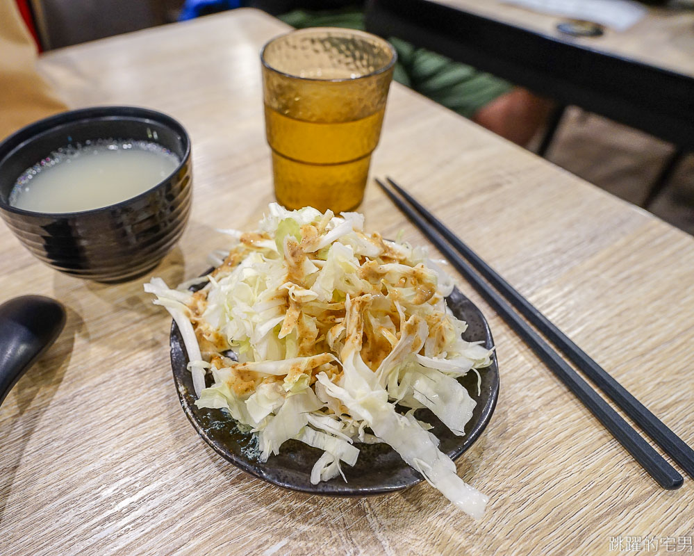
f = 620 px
The Euclidean distance from the textured glass tumbler at (x=324, y=113) to the black ceramic plate at (x=373, y=458) measures 0.178 m.
The Euclidean distance from the shredded cabbage at (x=331, y=342) to the black chopstick at (x=553, y=361) measures 0.107 m.
The Euclidean distance from the spot at (x=654, y=474) to the spot at (x=482, y=236) measures 0.157 m.
The Euclidean distance from the spot at (x=613, y=301) to the spot at (x=109, y=365) measures 0.252 m.
Along the camera's viewing axis, the shredded cabbage is 0.250 m out.
